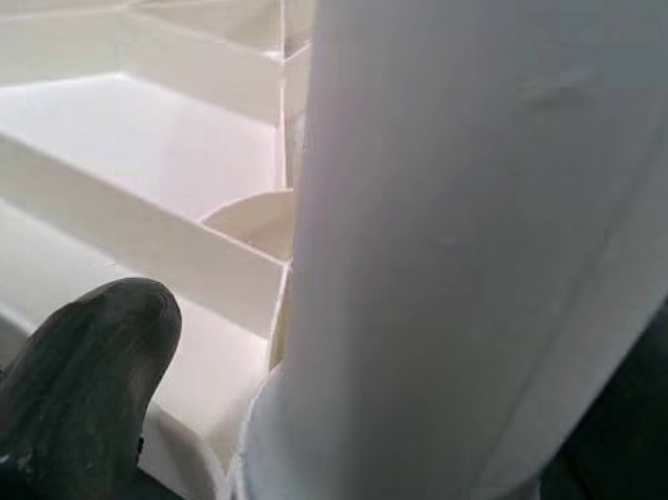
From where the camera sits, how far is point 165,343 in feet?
0.270

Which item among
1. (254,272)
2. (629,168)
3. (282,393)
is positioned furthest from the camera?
(254,272)

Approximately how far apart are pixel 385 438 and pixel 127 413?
0.032 m

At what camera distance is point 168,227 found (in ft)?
0.457

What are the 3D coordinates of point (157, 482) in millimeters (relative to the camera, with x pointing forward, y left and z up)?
(110, 35, -46)

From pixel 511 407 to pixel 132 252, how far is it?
0.376ft

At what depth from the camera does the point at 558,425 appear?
0.069 m

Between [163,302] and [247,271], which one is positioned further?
[247,271]

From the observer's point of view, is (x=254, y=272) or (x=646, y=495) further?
(x=254, y=272)

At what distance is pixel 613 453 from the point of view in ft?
0.226

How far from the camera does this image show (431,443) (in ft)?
0.207

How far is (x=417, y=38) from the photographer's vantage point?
4.9 cm

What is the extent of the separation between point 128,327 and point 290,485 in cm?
3.0

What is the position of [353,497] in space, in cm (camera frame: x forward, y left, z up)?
(6.9, -0.2, -3.0)

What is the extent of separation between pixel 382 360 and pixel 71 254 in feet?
0.417

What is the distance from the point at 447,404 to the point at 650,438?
0.086 ft

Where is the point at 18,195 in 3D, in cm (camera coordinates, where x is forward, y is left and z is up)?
(16.9, 9.8, 1.7)

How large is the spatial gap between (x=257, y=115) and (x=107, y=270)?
0.102 metres

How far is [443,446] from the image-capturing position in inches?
2.49

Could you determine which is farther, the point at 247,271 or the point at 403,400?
the point at 247,271

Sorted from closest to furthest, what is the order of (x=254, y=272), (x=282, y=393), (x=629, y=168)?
(x=629, y=168) < (x=282, y=393) < (x=254, y=272)

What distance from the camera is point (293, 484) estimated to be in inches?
2.88

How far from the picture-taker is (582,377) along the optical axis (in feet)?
0.215
